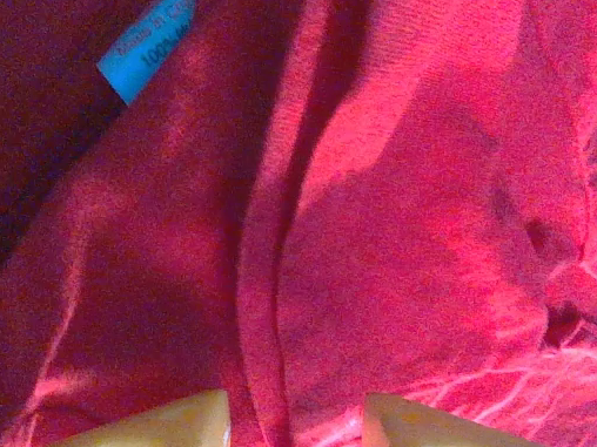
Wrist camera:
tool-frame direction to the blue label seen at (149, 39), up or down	up
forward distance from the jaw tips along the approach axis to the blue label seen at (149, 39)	1.7 centimeters
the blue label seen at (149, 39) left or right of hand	left
